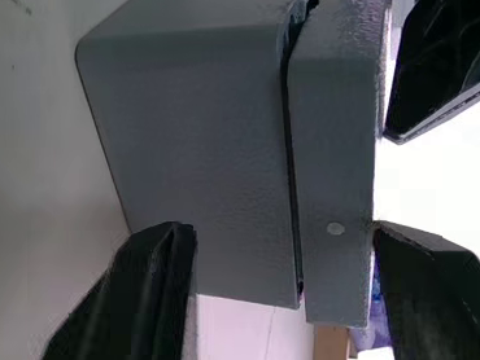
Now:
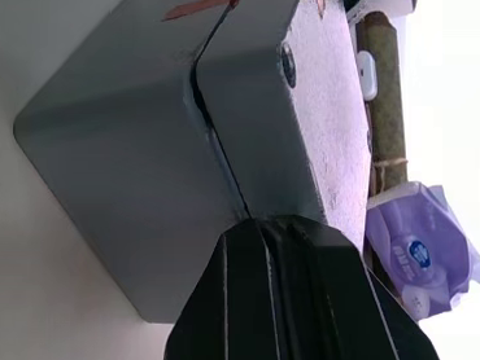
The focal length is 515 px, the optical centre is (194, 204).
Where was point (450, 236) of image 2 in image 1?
hidden
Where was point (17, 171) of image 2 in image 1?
[70, 94]
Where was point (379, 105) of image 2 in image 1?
hidden
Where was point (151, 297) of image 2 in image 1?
hidden
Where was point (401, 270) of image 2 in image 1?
hidden
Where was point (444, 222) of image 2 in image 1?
hidden
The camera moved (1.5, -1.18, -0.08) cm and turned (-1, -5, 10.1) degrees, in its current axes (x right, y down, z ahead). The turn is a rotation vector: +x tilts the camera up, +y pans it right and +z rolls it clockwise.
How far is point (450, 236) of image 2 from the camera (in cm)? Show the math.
Match in image 1: hidden, so can't triangulate
Depth: about 50.8 cm
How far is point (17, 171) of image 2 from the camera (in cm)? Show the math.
Match in image 1: (70, 94)
Lens distortion: small
Corrected for the turn = (70, 94) rotated by (1, 5, -10.1) degrees = (98, 106)
Disparity in x = 98 - 17 = 81 px
Pixels from centre = 98 - 194 = -96 px
Depth = (focal length * move right - pixels from centre * move ahead) / disparity = (515 * 1.5 - (-96) * (-0.08)) / 81 = (772.5 - 7.68) / 81 = 764.82 / 81 = 9.4 cm
